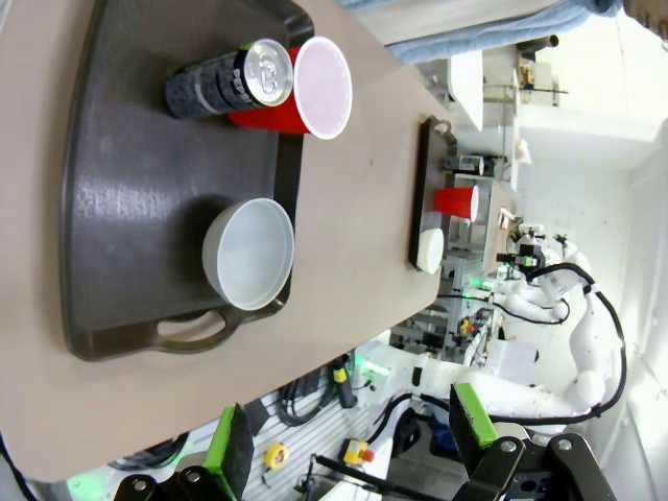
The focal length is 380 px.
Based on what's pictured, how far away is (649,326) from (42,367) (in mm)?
4238

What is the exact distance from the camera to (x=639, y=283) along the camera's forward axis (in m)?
3.317

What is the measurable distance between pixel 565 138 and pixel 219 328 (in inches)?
180.68

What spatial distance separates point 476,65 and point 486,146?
3.249 meters

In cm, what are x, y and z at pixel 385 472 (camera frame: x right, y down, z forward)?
(20.3, 84.4, 130.7)

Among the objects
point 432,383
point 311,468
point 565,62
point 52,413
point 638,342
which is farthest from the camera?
point 565,62

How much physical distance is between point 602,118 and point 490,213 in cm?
257.1

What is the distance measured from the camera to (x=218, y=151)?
14.56 inches

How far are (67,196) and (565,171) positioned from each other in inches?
211.37

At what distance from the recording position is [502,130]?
3.757m

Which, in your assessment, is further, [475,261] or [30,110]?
[475,261]

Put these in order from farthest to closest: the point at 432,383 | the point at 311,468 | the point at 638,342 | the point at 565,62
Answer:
the point at 565,62, the point at 638,342, the point at 432,383, the point at 311,468

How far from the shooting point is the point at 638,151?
3.226 m

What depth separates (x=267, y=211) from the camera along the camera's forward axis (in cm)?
39.4

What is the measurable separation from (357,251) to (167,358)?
16.01 inches

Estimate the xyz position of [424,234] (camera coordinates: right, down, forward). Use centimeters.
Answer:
(22.3, -5.4, 91.5)

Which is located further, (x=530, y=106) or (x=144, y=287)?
(x=530, y=106)

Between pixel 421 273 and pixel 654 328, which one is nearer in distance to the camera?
pixel 421 273

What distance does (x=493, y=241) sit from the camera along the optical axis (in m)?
2.319

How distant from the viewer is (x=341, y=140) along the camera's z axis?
578 mm

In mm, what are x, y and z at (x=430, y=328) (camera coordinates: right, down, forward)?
(718, 533, 2714)

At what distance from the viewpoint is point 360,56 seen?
58.7 centimetres

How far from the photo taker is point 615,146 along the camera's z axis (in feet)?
11.102
